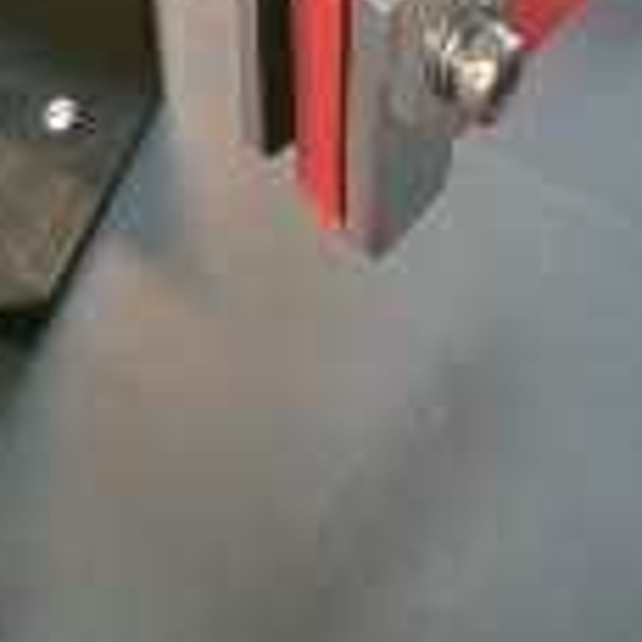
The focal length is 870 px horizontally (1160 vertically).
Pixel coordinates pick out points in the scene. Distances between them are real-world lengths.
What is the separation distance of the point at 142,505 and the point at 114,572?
1.6 cm

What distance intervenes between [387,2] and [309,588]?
146 millimetres

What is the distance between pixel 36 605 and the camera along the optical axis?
0.23 metres

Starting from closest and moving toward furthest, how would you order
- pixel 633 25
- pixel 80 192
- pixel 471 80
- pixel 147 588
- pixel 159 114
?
pixel 471 80 < pixel 147 588 < pixel 80 192 < pixel 159 114 < pixel 633 25

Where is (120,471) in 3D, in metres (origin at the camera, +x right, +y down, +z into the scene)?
(-0.057, 0.032, 0.247)

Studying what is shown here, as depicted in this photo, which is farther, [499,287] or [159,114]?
[159,114]

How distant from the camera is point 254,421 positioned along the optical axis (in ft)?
0.84

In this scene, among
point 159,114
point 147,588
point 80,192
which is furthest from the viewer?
point 159,114

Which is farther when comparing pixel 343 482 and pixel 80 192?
pixel 80 192

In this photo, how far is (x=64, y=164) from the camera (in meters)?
0.28

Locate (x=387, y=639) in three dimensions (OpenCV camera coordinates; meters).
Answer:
(0.018, 0.063, 0.232)

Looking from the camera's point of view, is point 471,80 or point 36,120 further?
point 36,120

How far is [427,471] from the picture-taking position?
0.828ft

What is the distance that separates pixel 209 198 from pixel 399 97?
0.17 meters

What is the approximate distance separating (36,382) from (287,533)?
82mm

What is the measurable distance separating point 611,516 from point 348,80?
0.16 m

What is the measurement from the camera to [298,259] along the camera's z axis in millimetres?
280

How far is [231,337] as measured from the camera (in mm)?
267

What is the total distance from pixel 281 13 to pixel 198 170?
16.0 cm

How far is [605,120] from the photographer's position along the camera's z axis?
1.025ft

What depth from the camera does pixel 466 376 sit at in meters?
0.27

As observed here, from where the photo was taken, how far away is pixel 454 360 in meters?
0.27

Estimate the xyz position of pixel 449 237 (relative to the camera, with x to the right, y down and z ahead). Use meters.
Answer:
(0.042, -0.021, 0.287)
